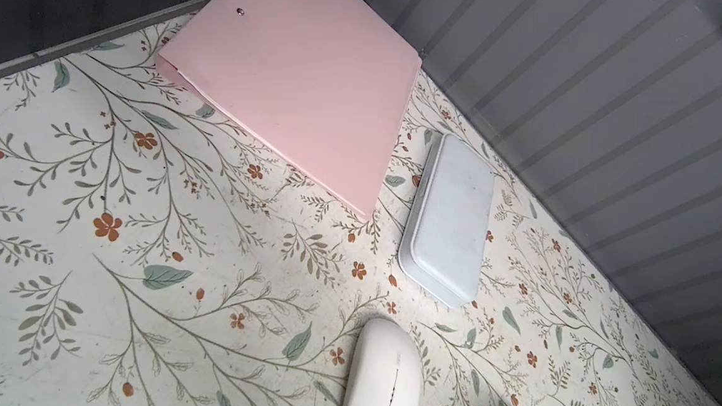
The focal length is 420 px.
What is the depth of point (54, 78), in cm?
31.9
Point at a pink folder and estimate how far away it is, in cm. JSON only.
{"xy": [288, 55], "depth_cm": 45.2}
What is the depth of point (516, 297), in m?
0.508
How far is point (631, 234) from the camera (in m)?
0.636
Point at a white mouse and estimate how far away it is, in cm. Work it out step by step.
Position in the image: (384, 368)
Edge pixels: (346, 390), (418, 403)
Size in the image = √((418 − 346)² + (403 − 390)²) = 73 px
Actual size ≈ 5.9 cm
Depth = focal length × actual size / size in the image = 420 × 5.9 / 73 = 33.9 cm
